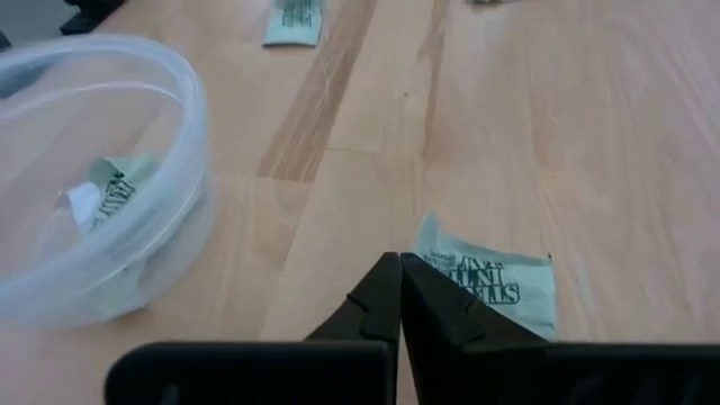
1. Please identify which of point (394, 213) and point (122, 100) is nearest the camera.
point (394, 213)
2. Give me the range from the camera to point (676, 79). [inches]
7.3
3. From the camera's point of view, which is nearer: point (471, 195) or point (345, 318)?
point (345, 318)
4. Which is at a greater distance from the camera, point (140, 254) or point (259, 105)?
point (259, 105)
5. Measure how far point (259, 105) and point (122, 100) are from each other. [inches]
3.2
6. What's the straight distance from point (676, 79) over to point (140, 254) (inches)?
9.9
